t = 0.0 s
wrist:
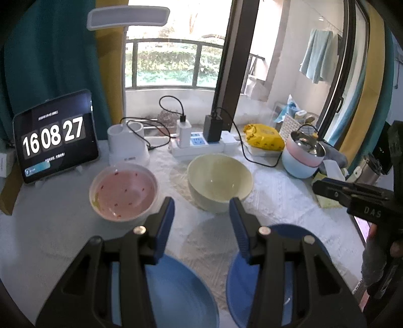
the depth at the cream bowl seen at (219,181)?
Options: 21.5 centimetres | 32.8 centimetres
32.8 centimetres
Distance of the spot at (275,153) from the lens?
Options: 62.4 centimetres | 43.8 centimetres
43.8 centimetres
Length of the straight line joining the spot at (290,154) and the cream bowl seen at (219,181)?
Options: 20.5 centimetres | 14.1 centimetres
20.5 centimetres
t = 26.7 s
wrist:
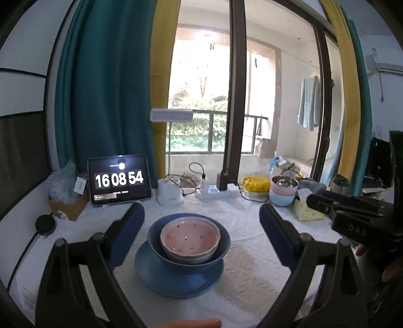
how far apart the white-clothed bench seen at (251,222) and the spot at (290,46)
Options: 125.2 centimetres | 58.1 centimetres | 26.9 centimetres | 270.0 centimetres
270.0 centimetres
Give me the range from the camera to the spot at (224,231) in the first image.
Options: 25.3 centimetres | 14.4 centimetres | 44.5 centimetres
25.3 centimetres
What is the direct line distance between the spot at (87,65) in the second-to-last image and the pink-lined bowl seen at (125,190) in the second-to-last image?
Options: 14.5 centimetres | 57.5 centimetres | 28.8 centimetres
28.8 centimetres
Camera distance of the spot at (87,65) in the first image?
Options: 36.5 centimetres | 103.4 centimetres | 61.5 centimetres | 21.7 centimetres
21.7 centimetres
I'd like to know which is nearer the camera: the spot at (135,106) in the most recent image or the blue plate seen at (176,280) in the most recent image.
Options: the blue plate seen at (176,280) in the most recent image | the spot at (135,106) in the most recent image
the blue plate seen at (176,280) in the most recent image
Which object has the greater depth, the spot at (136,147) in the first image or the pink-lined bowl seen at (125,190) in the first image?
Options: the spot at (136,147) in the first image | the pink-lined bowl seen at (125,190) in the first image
the spot at (136,147) in the first image
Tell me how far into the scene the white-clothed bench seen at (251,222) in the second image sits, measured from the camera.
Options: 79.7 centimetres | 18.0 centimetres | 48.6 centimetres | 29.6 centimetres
48.6 centimetres
